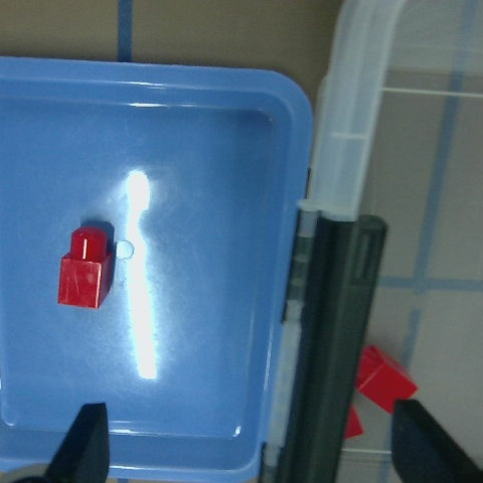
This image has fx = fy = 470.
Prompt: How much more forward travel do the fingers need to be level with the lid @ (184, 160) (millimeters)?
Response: 205 mm from the fingertips.

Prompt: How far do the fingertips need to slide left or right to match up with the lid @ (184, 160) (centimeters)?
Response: Roughly 3.4 cm to the left for the lid @ (184, 160).

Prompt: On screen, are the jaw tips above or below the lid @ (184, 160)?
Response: In the camera image, the jaw tips are below the lid @ (184, 160).

